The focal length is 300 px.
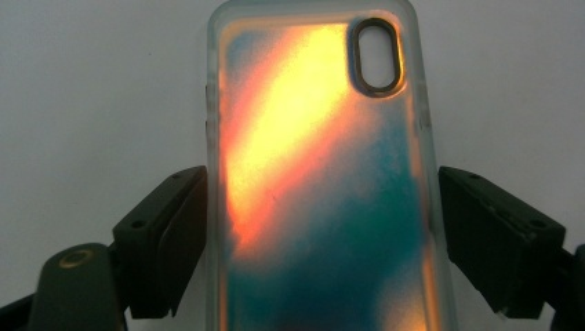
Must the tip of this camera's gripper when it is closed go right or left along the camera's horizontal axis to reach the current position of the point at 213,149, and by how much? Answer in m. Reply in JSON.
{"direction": "left", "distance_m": 0.034}

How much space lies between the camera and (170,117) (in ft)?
0.36

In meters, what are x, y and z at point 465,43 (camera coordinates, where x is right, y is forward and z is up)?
(0.068, 0.116, 0.048)

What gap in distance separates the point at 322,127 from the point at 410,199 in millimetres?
34

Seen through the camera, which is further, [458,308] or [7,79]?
[7,79]

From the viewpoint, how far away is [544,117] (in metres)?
0.11

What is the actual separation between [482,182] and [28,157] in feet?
0.49

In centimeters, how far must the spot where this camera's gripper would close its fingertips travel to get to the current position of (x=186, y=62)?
6.9

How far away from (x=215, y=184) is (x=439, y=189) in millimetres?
67

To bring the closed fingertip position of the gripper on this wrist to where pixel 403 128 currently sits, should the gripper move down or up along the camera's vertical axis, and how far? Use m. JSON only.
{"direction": "up", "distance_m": 0.019}

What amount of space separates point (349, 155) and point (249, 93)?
0.04m

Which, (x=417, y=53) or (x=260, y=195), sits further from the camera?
(x=417, y=53)

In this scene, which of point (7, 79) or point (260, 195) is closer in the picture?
point (260, 195)

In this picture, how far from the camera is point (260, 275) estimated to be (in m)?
0.09

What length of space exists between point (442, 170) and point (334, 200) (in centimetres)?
3.1

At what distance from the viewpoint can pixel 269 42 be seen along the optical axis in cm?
9.5

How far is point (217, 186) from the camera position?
9.2 cm

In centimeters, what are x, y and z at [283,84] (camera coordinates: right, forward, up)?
(-0.3, 9.4, 2.5)

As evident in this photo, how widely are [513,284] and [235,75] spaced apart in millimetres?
90

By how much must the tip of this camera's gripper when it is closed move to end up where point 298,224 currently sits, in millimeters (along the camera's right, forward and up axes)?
(-8, -25, -10)

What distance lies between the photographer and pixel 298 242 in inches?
3.49

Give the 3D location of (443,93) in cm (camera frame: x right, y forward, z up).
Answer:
(5.7, 11.2, 2.8)

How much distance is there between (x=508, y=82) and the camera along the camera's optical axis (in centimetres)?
11.3

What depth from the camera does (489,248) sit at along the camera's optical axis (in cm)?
7.0

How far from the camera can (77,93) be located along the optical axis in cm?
11.3
